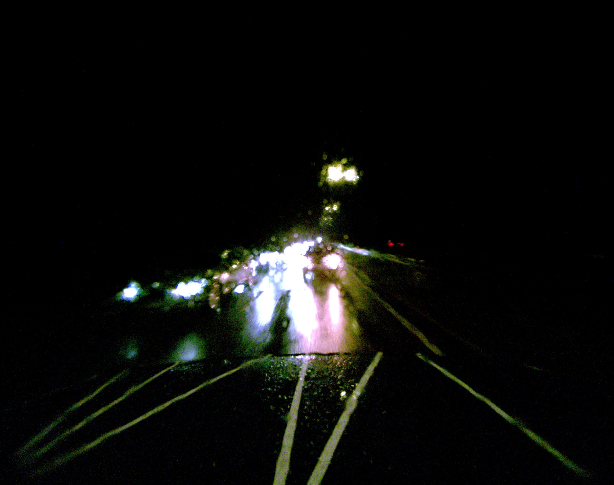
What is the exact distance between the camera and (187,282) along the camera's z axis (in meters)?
4.83

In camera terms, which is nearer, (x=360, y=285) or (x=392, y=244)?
(x=360, y=285)

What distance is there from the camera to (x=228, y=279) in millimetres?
5982

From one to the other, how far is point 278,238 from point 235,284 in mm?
61161

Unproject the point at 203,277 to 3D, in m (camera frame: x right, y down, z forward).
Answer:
(-2.49, 0.78, 5.12)

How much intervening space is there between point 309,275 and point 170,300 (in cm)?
548

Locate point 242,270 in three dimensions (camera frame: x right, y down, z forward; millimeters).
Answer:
(-2180, 829, 7136)

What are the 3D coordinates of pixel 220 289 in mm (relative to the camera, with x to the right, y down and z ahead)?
(-2195, 1125, 5401)

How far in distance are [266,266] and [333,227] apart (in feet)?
156

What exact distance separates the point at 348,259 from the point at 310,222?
9.10 metres

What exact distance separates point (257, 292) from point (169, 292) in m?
3.30

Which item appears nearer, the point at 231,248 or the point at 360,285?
the point at 360,285

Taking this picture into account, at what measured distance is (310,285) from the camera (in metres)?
8.49

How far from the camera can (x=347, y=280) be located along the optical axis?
8.86 metres

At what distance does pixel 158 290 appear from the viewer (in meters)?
4.48

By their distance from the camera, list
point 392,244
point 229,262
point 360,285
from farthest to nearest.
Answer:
point 392,244 → point 360,285 → point 229,262

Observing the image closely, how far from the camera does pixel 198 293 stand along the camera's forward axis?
4625 mm

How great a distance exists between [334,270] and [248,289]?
364 centimetres

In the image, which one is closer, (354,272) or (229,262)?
(229,262)

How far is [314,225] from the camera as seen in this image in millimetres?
8857

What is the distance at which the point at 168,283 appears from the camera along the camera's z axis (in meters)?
4.79

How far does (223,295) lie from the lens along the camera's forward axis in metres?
5.63

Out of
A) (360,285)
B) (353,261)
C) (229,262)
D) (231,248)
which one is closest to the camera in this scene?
(229,262)
